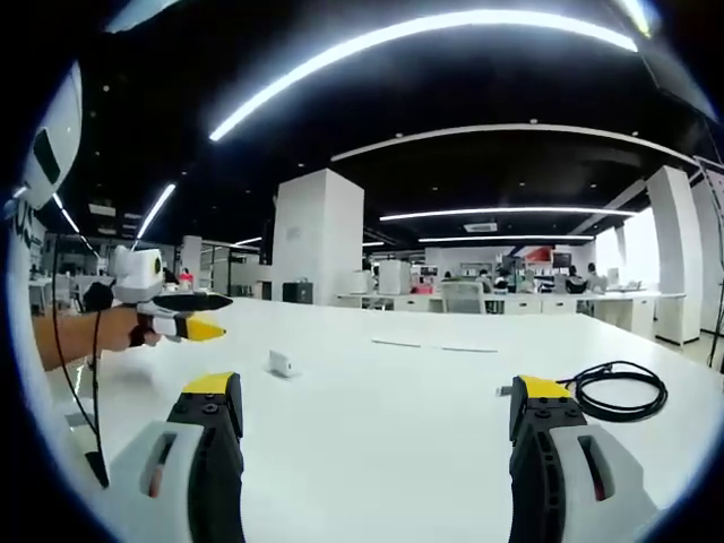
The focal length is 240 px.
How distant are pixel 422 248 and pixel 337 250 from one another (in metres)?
2.54

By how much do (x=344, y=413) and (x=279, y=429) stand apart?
0.248 feet

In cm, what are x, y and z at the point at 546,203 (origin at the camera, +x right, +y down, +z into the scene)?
(362.8, -153.1, 392.8)

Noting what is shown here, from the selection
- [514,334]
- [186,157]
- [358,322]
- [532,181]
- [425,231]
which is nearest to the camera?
[514,334]

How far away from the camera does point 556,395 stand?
7.2cm

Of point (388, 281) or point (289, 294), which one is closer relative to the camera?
point (388, 281)

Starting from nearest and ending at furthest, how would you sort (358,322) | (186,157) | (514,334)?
1. (514,334)
2. (358,322)
3. (186,157)

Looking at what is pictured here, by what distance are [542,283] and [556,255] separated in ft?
3.26

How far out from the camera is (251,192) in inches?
156.67

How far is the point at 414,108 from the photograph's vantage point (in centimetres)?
213.7

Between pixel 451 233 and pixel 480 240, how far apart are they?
0.81 metres

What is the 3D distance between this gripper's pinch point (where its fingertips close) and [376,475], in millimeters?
95

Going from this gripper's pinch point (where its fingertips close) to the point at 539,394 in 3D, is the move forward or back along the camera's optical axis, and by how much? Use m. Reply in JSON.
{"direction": "back", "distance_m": 0.051}

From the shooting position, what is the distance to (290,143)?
2730mm

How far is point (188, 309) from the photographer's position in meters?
0.27

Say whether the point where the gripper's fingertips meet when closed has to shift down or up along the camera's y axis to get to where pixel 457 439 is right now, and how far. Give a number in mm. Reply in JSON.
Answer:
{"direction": "down", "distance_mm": 96}

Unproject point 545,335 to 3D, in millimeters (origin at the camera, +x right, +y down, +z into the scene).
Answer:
(483, 170, 536)

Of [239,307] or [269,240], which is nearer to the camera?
[239,307]

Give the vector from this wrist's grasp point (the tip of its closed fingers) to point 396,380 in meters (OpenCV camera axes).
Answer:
(0.021, 0.102, 0.206)

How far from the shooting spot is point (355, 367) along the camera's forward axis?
1.288 ft

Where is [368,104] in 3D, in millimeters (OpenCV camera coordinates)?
(-74, -1853, 2112)

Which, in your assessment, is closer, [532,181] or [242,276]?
[532,181]

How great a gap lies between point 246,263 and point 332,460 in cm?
621.0

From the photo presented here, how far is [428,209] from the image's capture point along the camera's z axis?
16.777 feet

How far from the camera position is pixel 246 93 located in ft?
5.42

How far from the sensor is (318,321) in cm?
87.0

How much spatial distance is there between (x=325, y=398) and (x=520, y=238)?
6098 millimetres
